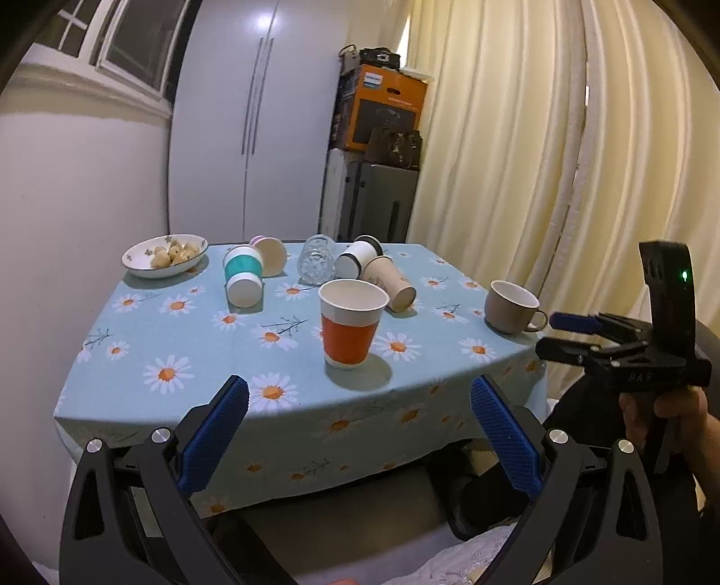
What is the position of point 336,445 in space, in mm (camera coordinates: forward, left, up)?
(328, 33, -189)

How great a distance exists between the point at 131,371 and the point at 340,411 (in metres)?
0.264

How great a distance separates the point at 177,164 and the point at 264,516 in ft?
5.756

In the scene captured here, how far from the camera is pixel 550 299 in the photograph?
883mm

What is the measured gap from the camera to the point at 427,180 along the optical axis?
4.478ft

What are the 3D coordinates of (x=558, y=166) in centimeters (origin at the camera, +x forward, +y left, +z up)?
(73.8, -71.9, 49.3)

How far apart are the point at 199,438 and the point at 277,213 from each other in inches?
70.80

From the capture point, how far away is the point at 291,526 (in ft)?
1.452

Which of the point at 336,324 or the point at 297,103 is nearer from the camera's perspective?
the point at 336,324

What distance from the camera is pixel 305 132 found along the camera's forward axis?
147.7 cm

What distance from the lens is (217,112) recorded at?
1.188 m

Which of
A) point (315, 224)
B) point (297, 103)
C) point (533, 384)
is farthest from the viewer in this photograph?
point (315, 224)

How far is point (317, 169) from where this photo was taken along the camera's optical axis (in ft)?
5.375

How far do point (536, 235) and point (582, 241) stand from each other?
0.205 metres

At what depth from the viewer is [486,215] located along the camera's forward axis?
3.784ft

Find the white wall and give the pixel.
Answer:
(67,189)

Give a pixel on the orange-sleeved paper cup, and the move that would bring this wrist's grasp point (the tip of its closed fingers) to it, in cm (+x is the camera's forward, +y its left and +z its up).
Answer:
(351, 328), offset (16.5, 1.1, 0.6)

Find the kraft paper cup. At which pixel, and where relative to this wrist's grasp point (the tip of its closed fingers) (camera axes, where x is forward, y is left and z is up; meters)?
(389,281), offset (0.329, -0.047, 0.068)

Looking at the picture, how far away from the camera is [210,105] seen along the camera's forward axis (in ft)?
3.770
